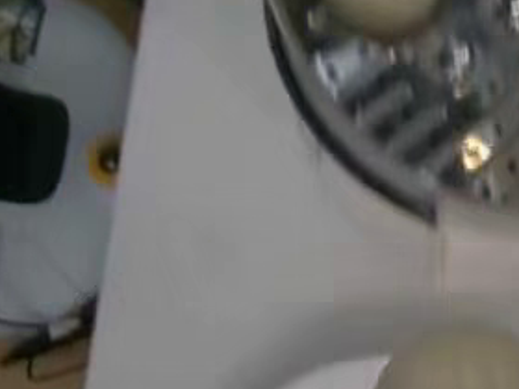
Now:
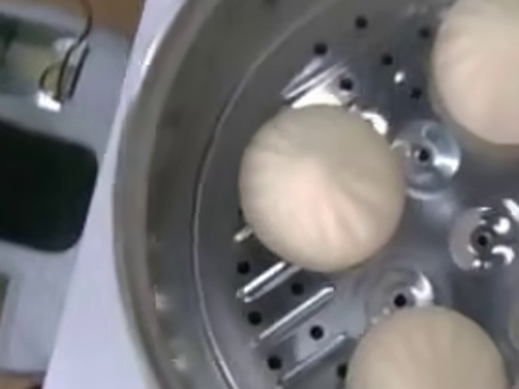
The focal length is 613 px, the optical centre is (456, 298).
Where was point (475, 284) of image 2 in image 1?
[498, 47]
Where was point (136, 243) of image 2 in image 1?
out of view
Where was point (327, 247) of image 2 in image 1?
out of view
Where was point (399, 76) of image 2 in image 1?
out of view
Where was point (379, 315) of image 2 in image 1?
[430, 70]
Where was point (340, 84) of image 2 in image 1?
out of view
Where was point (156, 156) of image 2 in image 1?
out of view
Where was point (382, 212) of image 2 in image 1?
out of view
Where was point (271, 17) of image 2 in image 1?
out of view
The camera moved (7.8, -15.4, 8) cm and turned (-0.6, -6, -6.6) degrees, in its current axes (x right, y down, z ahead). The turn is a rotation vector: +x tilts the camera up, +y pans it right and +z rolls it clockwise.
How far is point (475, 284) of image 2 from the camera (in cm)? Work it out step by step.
Match in image 1: (498, 47)
Lens distortion: small
With the camera's turn undone = (498, 47) rotated by (0.6, 6, 6.6) degrees = (593, 46)
Shift in y = 46 - 284 = -238 px
Pixels from centre = 46 - 298 = -252 px
Depth = (focal length · move down - pixels from centre · move ahead) / shift = (613 · (-15.4) - (-252) · 8) / (-238) = (-9440.2 - (-2016)) / (-238) = -7424.2 / (-238) = 31.2 cm
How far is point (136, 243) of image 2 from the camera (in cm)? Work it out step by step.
Match in image 1: out of view, so can't triangulate
Estimated depth ≈ 22.9 cm
